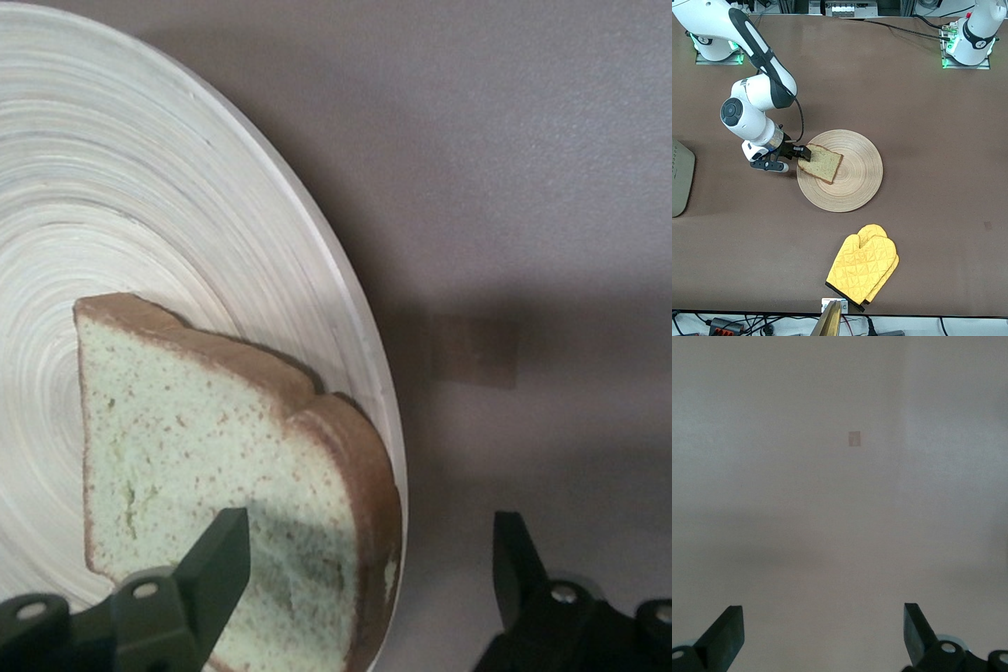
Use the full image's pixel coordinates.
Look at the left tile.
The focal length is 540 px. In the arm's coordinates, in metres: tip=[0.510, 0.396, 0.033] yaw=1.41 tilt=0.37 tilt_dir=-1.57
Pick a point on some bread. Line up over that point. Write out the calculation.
Bread: pixel (197, 448)
Going straight down, the gripper lands at: (375, 535)
Error right in the image ≈ -0.057 m
Error up in the image ≈ 0.023 m
Image right, in the arm's axes = (cos(yaw), sin(yaw)) = (cos(1.41), sin(1.41)) = (0.160, 0.987)
Image up, in the arm's axes = (-sin(yaw), cos(yaw)) = (-0.987, 0.160)
Move = error right × image right + error up × image up = -0.057 × (0.160, 0.987) + 0.023 × (-0.987, 0.160) = (-0.032, -0.053) m
New position = tip + move = (0.510, 0.396) + (-0.032, -0.053) = (0.478, 0.343) m
Distance to move = √((-0.032)² + (-0.053)²) = 0.062 m
Already lined up (within 0.02 m)? 0.062 ≥ 0.02, so no
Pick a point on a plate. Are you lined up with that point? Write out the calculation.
Plate: pixel (127, 183)
Going straight down, the gripper lands at: (375, 535)
Error right in the image ≈ -0.099 m
Error up in the image ≈ 0.109 m
Image right, in the arm's axes = (cos(yaw), sin(yaw)) = (cos(1.41), sin(1.41)) = (0.160, 0.987)
Image up, in the arm's axes = (-sin(yaw), cos(yaw)) = (-0.987, 0.160)
Move = error right × image right + error up × image up = -0.099 × (0.160, 0.987) + 0.109 × (-0.987, 0.160) = (-0.123, -0.080) m
New position = tip + move = (0.510, 0.396) + (-0.123, -0.080) = (0.387, 0.316) m
Distance to move = √((-0.123)² + (-0.080)²) = 0.147 m
Lined up (within 0.02 m)? 0.147 ≥ 0.02, so no
